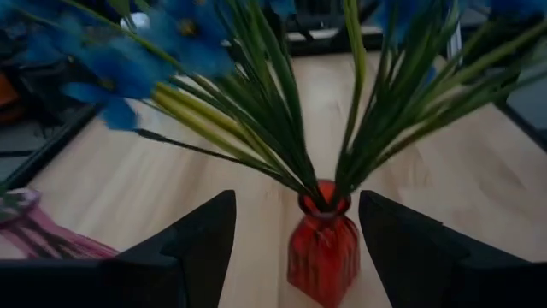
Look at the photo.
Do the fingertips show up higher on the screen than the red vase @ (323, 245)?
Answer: Yes.
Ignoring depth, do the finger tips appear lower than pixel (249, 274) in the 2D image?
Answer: No.
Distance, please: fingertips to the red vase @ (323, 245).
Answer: Approximately 108 millimetres.
